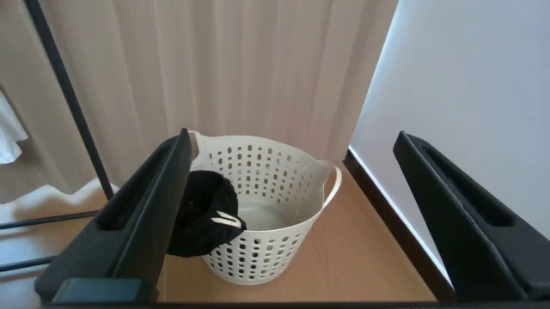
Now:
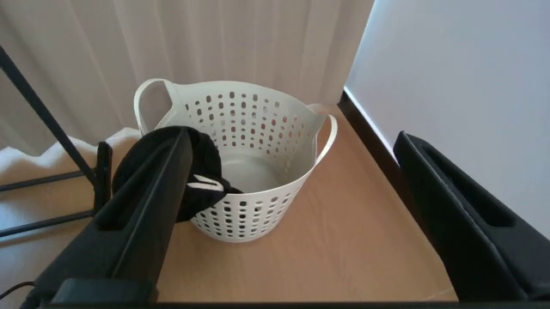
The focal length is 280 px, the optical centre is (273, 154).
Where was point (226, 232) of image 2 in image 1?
[238, 272]
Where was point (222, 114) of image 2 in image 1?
[239, 164]
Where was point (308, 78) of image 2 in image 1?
[316, 136]
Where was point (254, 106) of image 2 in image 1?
[269, 159]
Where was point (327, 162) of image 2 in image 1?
[333, 212]
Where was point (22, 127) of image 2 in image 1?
[64, 167]
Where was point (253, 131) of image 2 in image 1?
[266, 181]
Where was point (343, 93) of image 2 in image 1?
[348, 151]
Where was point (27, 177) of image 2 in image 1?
[58, 213]
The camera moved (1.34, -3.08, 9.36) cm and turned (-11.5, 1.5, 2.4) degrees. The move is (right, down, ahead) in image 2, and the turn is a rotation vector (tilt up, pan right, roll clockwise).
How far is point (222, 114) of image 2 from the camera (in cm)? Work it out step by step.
Same point in image 1: (239, 164)
Lens distortion: small
Without the rotation = (239, 164) rotated by (11.5, -1.5, -2.4) degrees = (230, 109)
Disparity in x = 230 - 222 = 8 px, too small to triangulate
Depth by eye ≈ 85.3 cm
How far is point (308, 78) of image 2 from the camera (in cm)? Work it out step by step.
Same point in image 1: (316, 136)
Lens distortion: small
Without the rotation = (316, 136) rotated by (11.5, -1.5, -2.4) degrees = (308, 77)
Disparity in y = 77 - 78 = -1 px, too small to triangulate
Depth by eye ≈ 109.3 cm
